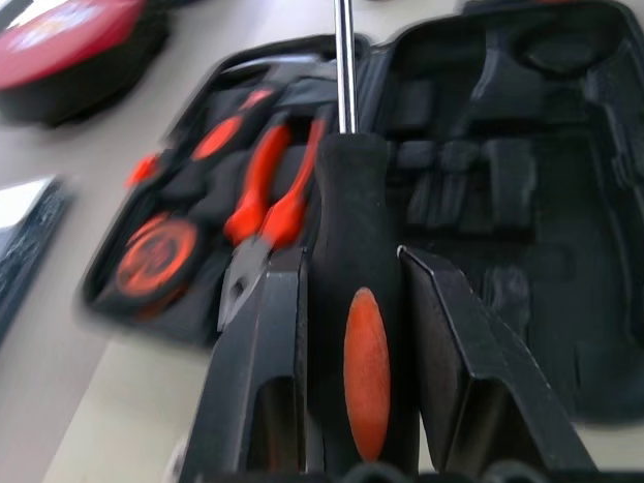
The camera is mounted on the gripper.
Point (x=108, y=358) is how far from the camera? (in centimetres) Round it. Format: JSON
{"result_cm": 23}
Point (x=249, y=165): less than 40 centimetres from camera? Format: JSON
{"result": true}
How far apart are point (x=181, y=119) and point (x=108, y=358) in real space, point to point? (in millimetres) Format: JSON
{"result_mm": 178}
